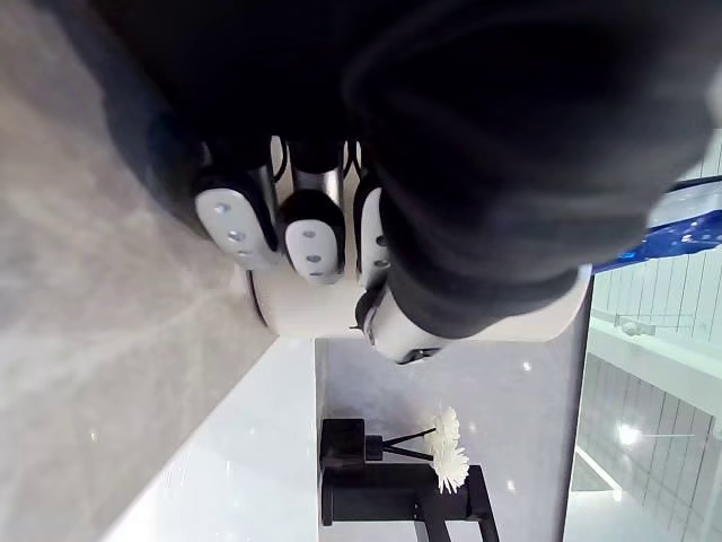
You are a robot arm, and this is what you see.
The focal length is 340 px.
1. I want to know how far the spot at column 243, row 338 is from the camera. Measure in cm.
16.5 cm
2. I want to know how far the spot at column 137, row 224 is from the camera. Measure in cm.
9.0 cm
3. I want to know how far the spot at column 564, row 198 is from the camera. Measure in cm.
5.4 cm
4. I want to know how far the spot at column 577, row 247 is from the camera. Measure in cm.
6.2 cm
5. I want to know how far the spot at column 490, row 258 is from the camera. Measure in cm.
6.5 cm
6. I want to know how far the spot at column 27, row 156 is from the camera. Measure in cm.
6.1 cm
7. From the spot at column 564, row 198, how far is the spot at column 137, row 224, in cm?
9.9 cm
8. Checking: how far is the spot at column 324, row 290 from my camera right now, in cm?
17.5 cm
